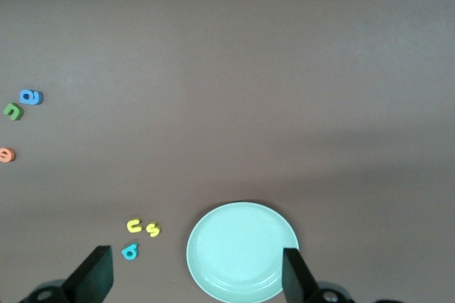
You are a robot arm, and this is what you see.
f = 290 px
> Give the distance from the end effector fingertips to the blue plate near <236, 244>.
15.0in
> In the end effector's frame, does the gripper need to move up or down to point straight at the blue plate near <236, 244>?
down
